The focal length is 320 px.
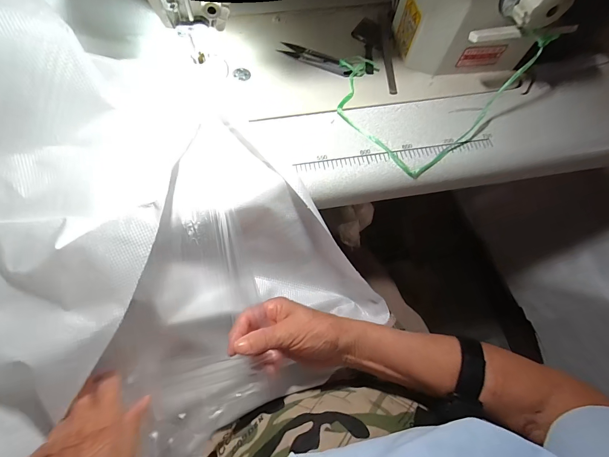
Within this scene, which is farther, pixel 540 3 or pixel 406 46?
pixel 406 46

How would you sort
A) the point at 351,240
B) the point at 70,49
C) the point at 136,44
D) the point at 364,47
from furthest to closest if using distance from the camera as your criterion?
the point at 351,240 > the point at 364,47 > the point at 136,44 > the point at 70,49

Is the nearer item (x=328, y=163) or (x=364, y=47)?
(x=328, y=163)

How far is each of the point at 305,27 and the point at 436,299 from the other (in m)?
0.679

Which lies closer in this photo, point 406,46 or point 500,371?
point 500,371

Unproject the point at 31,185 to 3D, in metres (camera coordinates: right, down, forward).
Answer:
(-0.255, -0.040, 0.296)

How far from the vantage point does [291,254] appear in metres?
0.388

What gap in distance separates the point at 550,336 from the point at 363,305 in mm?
433

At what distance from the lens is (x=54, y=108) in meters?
0.302

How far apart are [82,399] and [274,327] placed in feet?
0.654

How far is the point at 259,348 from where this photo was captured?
0.303 metres

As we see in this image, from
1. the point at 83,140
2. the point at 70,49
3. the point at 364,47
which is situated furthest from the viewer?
the point at 364,47

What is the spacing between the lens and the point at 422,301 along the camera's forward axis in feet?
2.722

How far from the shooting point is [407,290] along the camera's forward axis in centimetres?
85.8

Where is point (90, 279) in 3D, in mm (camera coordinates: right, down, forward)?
(-191, 46, 282)

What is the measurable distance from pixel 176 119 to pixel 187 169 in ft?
0.189

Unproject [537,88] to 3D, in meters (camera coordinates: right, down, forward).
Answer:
(0.290, -0.174, 0.394)

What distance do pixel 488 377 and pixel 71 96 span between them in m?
0.475

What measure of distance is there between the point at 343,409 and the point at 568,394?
0.195m

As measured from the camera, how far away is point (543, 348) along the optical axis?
0.601 metres

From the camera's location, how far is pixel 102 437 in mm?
286

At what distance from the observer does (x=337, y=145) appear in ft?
1.173

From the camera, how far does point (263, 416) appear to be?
0.338 metres
